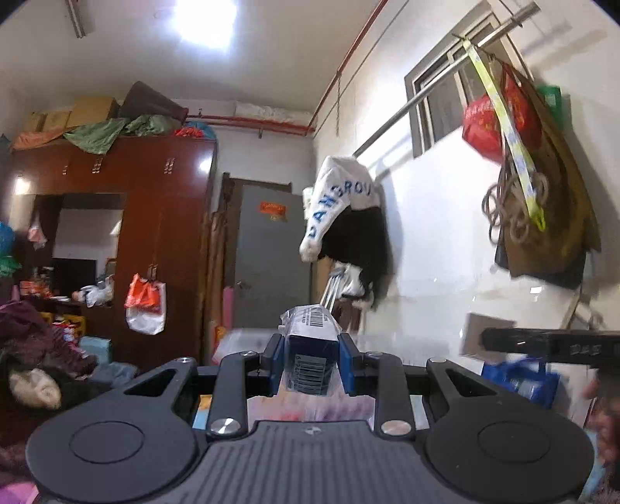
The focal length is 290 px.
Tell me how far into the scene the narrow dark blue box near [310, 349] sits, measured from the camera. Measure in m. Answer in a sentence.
In this image, the depth of the narrow dark blue box near [310, 349] is roughly 0.13m.
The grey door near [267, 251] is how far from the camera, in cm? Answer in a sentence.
The camera sees the grey door near [267, 251] at a depth of 278cm.
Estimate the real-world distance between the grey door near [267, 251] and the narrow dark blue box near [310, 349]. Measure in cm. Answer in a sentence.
Measured in 3D, the distance from the grey door near [267, 251] to the narrow dark blue box near [310, 349] is 269cm.
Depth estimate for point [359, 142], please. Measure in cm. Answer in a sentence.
The distance from the camera to point [359, 142] is 195cm.
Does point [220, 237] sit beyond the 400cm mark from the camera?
No
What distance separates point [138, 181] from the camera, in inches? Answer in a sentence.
The z-distance from the camera to point [138, 181] is 85in.
